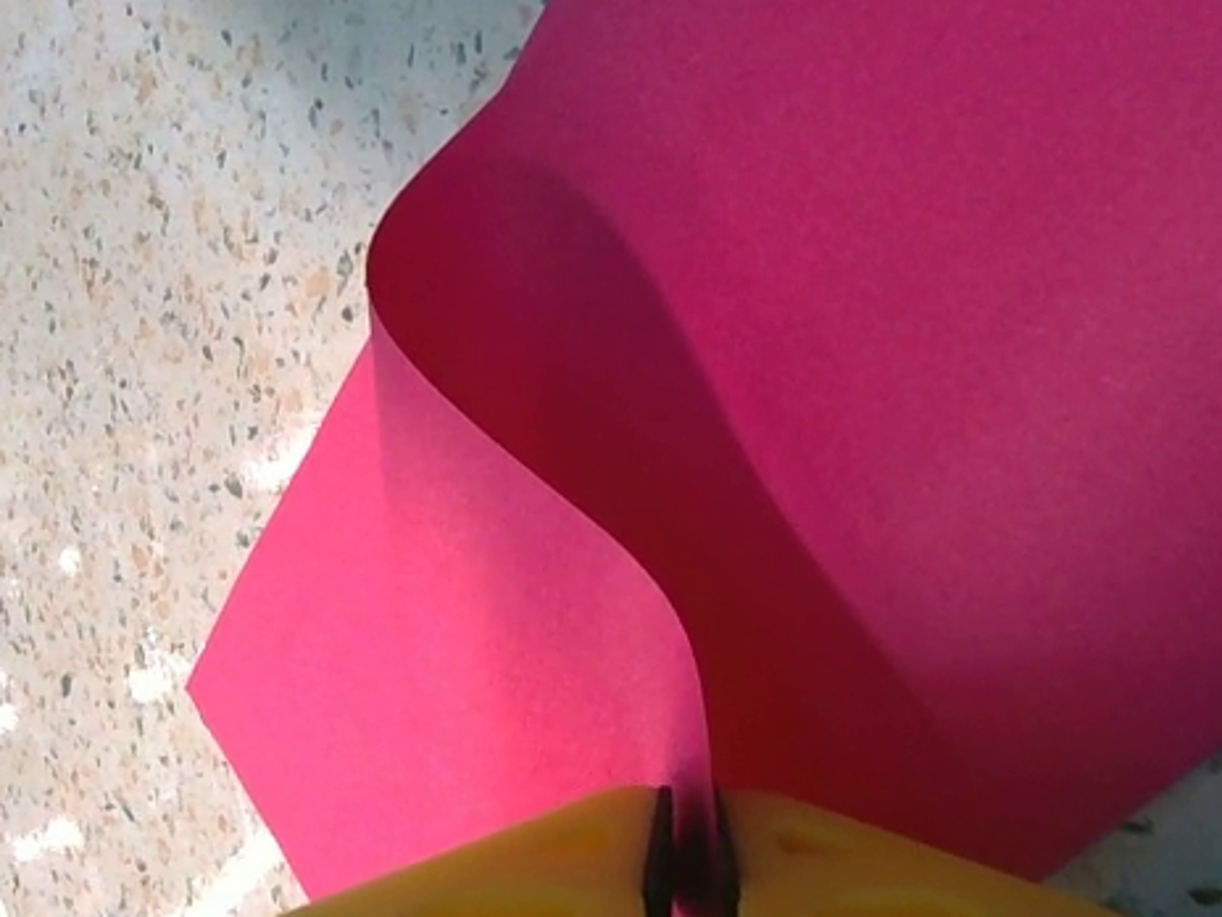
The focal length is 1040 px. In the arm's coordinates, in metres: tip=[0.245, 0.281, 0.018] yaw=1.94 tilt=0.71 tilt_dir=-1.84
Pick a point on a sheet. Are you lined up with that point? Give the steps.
Sheet: pixel (1091, 285)
Where the gripper would land, going straight down: (688, 836)
Gap right in the image ≈ 0.032 m
Gap up in the image ≈ 0.048 m
Image right, in the arm's axes = (cos(yaw), sin(yaw)) = (cos(1.94), sin(1.94)) = (-0.361, 0.933)
Image up, in the arm's axes = (-sin(yaw), cos(yaw)) = (-0.933, -0.361)
Move = gap right × image right + gap up × image up = 0.032 × (-0.361, 0.933) + 0.048 × (-0.933, -0.361) = (-0.056, 0.013) m
Target = tip + move = (0.245, 0.281) + (-0.056, 0.013) = (0.189, 0.294) m
Length of the move = √((-0.056)² + 0.013²) = 0.057 m
Lined up (within 0.02 m)? 0.057 ≥ 0.02, so no
